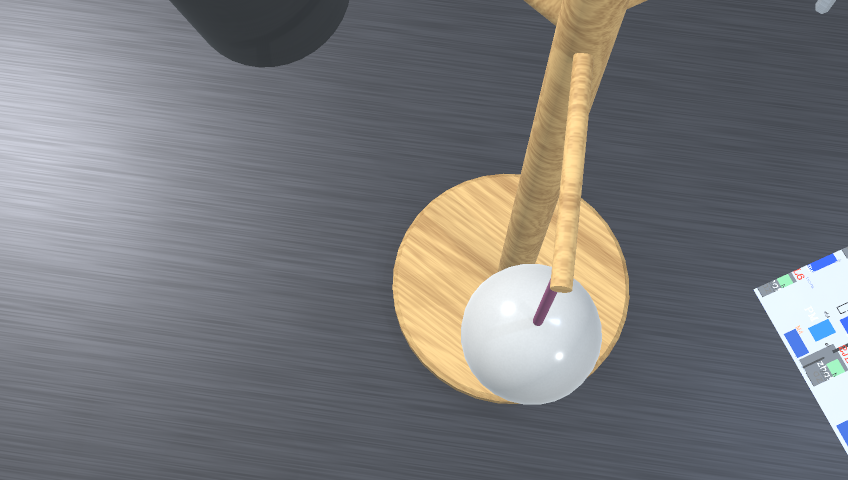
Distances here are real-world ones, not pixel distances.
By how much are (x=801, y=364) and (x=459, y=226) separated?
23.1cm

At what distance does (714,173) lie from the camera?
66.6cm

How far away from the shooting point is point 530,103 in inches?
26.86

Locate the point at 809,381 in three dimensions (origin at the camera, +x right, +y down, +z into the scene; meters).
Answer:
(0.240, 0.088, 0.622)

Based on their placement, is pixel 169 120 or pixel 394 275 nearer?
pixel 394 275

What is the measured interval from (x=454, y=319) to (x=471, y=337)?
0.753 ft

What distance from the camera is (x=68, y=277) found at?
0.65 metres

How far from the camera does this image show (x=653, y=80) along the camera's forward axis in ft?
2.25

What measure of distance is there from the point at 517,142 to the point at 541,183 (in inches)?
9.34

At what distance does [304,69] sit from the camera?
69.1cm

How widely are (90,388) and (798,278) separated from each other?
1.489ft

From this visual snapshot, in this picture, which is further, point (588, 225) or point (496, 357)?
point (588, 225)

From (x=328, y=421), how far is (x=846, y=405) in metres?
0.32

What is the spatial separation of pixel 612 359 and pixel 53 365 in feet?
1.15

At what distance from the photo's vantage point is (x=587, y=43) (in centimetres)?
32.2

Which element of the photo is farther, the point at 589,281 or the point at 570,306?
the point at 589,281

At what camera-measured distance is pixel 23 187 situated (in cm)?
66.4

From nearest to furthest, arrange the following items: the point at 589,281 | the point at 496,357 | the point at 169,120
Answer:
the point at 496,357 < the point at 589,281 < the point at 169,120

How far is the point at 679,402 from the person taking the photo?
2.030ft

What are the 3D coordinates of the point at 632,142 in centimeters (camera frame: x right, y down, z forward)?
(14.0, -6.6, 67.3)

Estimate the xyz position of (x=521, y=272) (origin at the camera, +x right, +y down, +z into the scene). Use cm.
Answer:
(3.8, 1.3, 39.4)

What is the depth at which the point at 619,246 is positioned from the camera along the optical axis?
2.094ft

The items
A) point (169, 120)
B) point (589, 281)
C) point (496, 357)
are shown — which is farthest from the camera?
point (169, 120)
